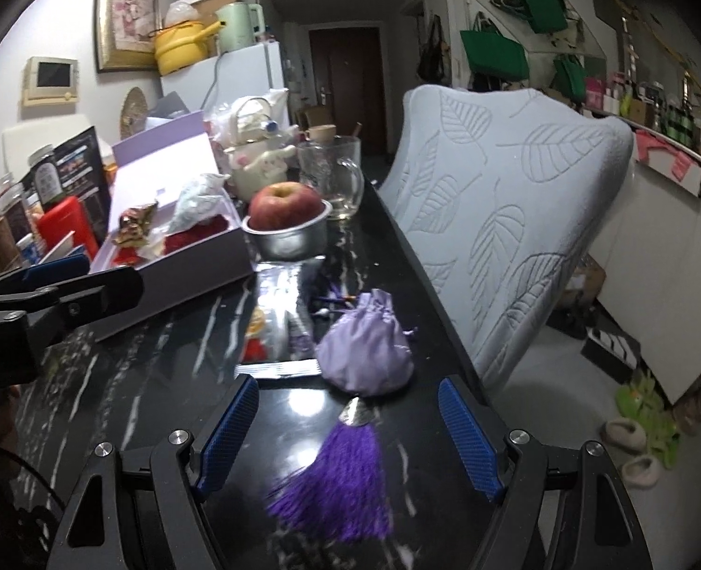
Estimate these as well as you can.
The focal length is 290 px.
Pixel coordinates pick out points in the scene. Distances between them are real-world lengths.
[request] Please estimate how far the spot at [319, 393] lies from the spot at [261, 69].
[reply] 118.2 cm.
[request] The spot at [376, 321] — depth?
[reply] 19.1 cm.
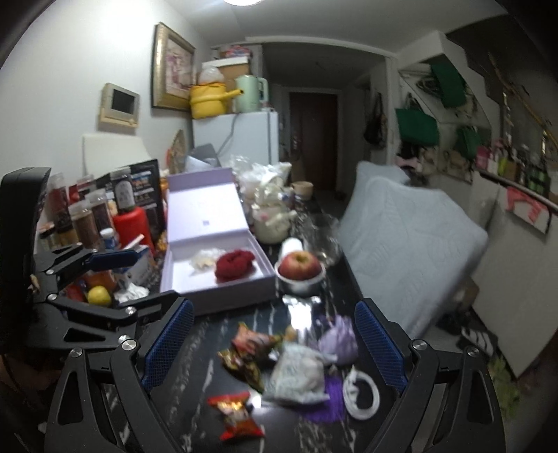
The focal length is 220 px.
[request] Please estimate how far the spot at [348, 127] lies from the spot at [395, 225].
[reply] 343.6 cm.
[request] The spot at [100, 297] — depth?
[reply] 33.7 cm.
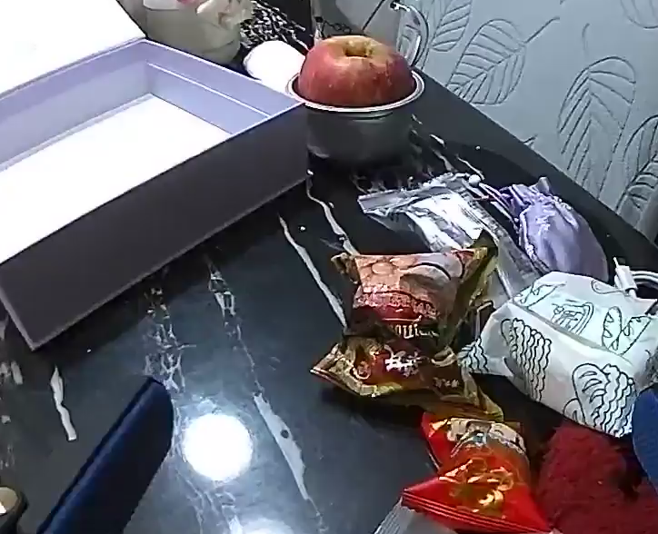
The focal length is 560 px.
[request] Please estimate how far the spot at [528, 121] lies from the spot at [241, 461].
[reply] 45.4 cm.
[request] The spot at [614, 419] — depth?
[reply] 18.0 cm.
